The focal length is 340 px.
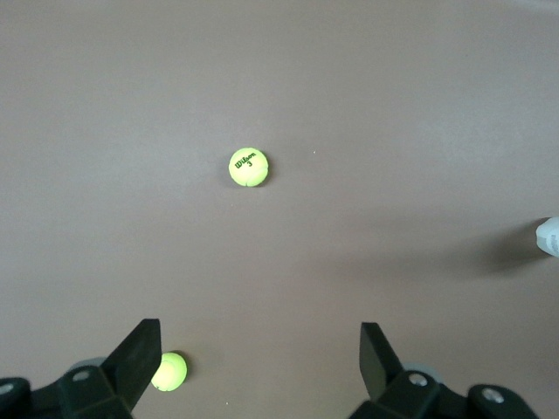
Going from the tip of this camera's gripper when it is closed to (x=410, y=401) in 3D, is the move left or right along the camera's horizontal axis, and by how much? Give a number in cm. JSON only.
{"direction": "right", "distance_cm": 4.7}

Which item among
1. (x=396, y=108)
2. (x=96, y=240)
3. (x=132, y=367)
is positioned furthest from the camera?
(x=96, y=240)

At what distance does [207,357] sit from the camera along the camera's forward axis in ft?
2.21

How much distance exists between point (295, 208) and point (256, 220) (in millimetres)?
78

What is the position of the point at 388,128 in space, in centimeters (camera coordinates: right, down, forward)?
(19.5, -15.6, 62.1)

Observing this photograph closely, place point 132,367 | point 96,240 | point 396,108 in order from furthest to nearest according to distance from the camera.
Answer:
1. point 96,240
2. point 396,108
3. point 132,367

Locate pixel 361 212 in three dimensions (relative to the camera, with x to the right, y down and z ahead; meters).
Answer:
(0.148, -0.001, 0.638)

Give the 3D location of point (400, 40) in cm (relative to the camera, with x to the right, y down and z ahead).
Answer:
(21.3, -31.2, 60.6)

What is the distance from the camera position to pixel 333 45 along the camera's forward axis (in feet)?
2.00

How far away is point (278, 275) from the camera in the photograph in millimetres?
654

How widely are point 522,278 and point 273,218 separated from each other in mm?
487

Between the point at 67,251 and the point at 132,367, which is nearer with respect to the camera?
the point at 132,367

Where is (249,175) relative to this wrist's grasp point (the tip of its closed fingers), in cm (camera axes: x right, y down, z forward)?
(-4.6, -12.7, 41.4)

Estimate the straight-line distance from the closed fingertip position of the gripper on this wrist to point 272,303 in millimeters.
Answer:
508

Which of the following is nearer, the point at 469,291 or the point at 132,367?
the point at 132,367

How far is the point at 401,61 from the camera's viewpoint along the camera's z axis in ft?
2.00

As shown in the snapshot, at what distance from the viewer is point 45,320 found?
0.68m

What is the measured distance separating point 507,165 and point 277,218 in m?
0.44

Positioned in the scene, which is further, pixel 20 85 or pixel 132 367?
pixel 20 85

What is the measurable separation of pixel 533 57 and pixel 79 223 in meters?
0.90

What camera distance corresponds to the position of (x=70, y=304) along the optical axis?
2.211 feet

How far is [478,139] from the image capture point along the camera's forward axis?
61.8 centimetres

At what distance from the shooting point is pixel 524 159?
618 mm

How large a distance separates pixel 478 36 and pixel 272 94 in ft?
1.25

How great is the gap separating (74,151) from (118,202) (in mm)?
127

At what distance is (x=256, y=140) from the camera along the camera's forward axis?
63.1cm

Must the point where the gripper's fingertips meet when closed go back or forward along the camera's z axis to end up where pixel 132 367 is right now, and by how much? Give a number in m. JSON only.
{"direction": "back", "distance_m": 0.041}
